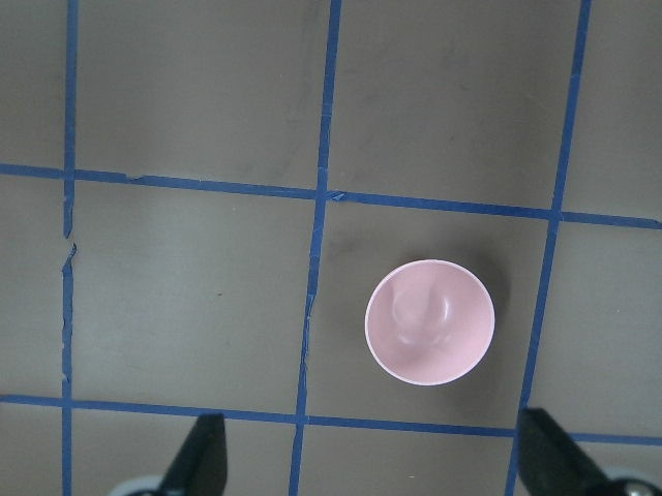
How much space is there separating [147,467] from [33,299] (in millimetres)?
213

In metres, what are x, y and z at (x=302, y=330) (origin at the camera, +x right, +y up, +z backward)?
(-0.036, -0.088, -0.493)

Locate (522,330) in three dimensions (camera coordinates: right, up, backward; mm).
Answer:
(194, -89, -500)

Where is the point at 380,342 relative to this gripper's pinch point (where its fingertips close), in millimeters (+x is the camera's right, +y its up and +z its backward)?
(31, -35, -303)

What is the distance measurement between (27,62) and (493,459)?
61.7 cm

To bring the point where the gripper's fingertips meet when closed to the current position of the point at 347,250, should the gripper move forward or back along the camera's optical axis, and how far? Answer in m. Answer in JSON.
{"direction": "forward", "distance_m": 0.322}

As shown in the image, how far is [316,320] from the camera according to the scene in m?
0.491

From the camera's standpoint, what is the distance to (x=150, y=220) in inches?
18.49

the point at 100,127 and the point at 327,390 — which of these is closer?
the point at 100,127

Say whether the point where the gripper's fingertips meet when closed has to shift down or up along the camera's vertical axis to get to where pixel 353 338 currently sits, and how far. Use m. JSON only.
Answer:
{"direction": "down", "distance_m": 0.037}

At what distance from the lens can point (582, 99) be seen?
46.3 cm

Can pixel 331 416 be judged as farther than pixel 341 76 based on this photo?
Yes

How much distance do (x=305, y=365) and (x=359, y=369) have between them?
0.056m

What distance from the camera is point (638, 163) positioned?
0.475 m

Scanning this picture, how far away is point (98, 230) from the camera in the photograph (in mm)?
470

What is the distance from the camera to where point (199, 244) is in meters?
0.475

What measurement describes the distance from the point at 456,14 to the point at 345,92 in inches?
4.95

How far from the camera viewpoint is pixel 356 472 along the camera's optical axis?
0.519 meters

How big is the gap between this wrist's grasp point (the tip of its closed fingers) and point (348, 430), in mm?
378

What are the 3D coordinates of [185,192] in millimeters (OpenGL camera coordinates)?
(-148, 51, -467)

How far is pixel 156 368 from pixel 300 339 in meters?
0.152

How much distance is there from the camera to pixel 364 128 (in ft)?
1.516

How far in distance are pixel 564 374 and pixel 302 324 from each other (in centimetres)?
28.3

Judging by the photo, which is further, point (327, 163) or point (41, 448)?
point (41, 448)

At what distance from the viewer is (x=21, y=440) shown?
0.503 m
